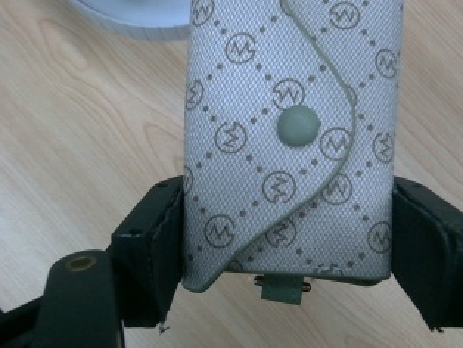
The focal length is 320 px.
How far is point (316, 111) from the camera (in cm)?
7.2
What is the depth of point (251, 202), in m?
0.07
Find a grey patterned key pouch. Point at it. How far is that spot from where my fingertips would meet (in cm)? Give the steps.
Where the fingertips would meet: pixel (282, 195), depth ≈ 11.2 cm
Grey patterned key pouch: pixel (291, 80), depth ≈ 7.3 cm
Ahead = object depth - fingertip depth = 7.3 - 11.2 = -3.9 cm
Right of the fingertips ≈ -0.1 cm
Down from the fingertips ≈ -2.8 cm
Distance = √(ahead² + right² + down²) = √((-3.9)² + (-0.1)² + (-2.8)²) = 4.8 cm
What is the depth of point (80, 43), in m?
0.20
